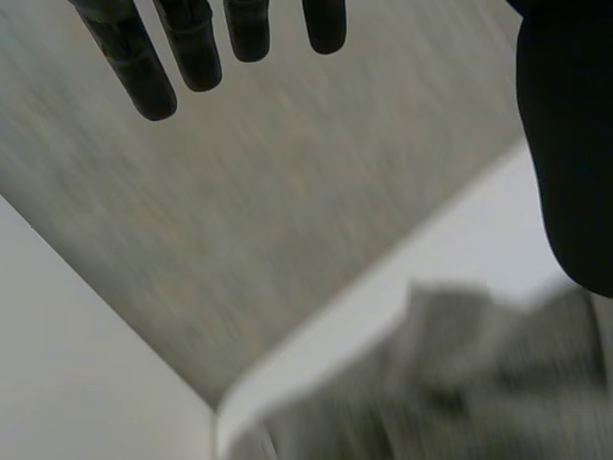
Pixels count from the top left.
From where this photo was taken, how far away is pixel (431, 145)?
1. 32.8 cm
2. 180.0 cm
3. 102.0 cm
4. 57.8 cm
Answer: 4
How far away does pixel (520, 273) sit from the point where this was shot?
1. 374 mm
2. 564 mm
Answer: 1
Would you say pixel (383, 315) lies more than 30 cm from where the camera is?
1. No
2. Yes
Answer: 2
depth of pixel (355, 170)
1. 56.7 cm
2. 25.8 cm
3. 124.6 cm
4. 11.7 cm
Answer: 1
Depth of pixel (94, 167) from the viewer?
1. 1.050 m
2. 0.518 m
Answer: 2
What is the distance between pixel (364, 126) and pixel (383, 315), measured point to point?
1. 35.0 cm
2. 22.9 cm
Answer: 2
